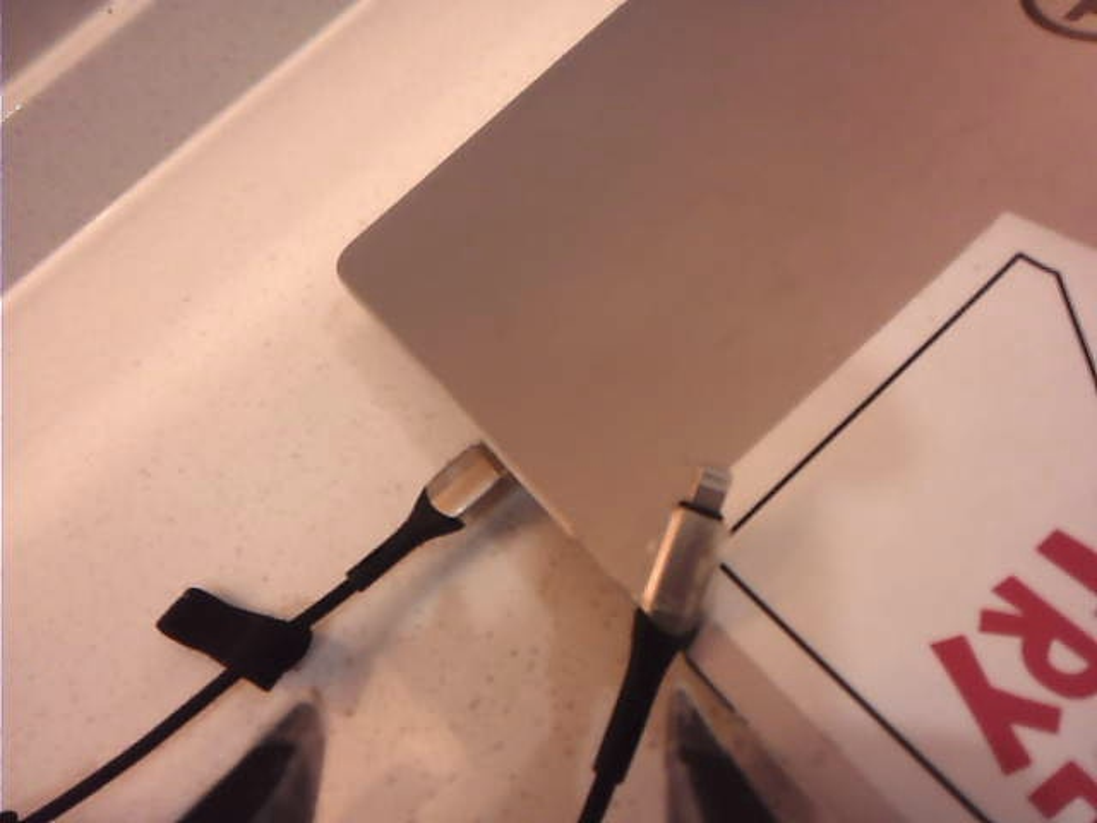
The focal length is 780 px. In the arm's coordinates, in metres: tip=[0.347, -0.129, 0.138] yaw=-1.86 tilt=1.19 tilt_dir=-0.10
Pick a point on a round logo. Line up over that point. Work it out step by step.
Round logo: pixel (1065, 24)
Going straight down, the gripper lands at: (618, 797)
Offset right in the picture ≈ 0.110 m
Offset up in the picture ≈ 0.137 m
Picture right, in the arm's axes = (cos(yaw), sin(yaw)) = (cos(-1.86), sin(-1.86)) = (-0.285, -0.958)
Picture up, in the arm's axes = (-sin(yaw), cos(yaw)) = (0.958, -0.285)
Move = offset right × picture right + offset up × picture up = 0.110 × (-0.285, -0.958) + 0.137 × (0.958, -0.285) = (0.100, -0.144) m
New position = tip + move = (0.347, -0.129) + (0.100, -0.144) = (0.447, -0.273) m
Distance to move = √(0.100² + (-0.144)²) = 0.175 m
Lined up already (within 0.02 m)? 0.175 ≥ 0.02, so no
